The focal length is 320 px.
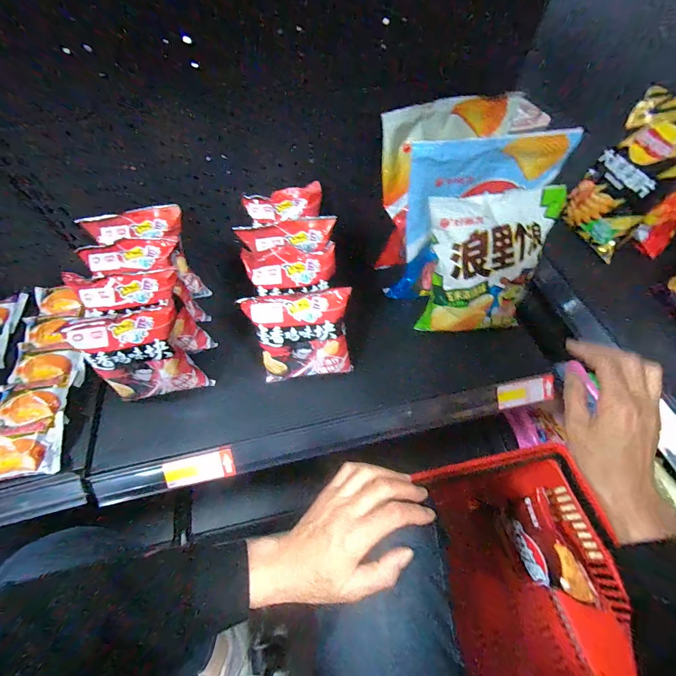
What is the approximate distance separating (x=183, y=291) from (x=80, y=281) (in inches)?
4.91

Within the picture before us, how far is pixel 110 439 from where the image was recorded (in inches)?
17.40

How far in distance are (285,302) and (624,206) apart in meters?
0.571

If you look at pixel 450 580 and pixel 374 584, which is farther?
pixel 450 580

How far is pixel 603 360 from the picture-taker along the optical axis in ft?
1.038

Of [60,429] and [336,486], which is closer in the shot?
[336,486]

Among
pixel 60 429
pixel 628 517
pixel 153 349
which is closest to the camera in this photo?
pixel 628 517

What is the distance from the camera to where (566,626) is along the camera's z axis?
0.600 m

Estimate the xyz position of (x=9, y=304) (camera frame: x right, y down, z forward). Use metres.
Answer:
(-0.554, -0.057, 0.534)

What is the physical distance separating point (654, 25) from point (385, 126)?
0.672 meters

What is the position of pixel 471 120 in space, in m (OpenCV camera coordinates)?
(0.198, -0.321, 0.468)

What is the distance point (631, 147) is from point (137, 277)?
76.3 cm

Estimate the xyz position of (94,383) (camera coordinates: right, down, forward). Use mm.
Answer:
(-356, 66, 462)

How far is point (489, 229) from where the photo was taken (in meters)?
0.399

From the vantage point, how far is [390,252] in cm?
59.8

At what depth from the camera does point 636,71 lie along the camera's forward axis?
2.182 feet

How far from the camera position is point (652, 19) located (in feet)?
2.042

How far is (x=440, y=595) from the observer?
687mm

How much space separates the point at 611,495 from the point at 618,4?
0.961m

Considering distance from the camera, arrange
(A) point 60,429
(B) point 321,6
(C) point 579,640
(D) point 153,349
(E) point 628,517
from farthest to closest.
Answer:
(C) point 579,640 > (B) point 321,6 > (A) point 60,429 > (D) point 153,349 > (E) point 628,517

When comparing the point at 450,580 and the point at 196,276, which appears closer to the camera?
the point at 196,276

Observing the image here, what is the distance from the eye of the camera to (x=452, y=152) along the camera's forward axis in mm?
373

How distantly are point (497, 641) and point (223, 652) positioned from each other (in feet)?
1.716
